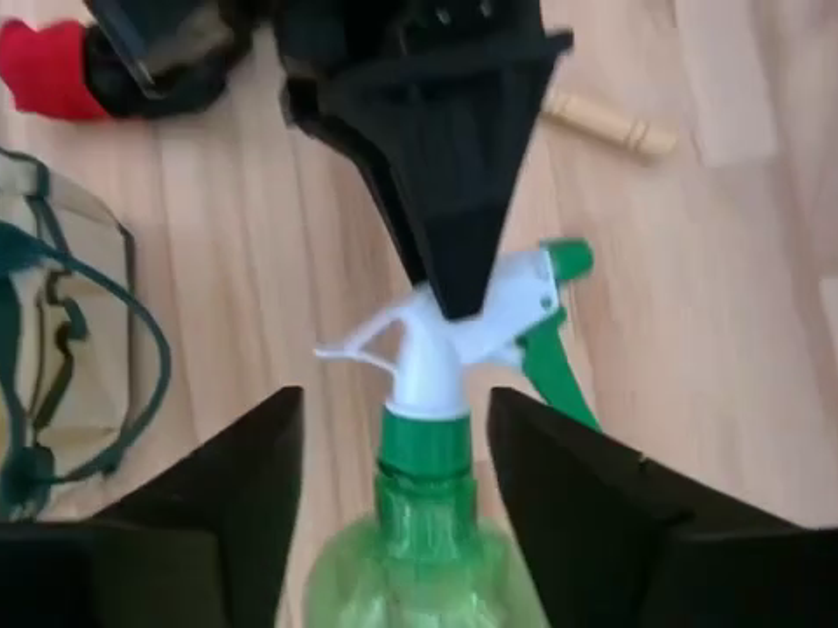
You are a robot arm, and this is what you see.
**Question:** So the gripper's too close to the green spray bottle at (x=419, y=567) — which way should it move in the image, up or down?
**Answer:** up

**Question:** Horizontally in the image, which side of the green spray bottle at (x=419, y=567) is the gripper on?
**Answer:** left

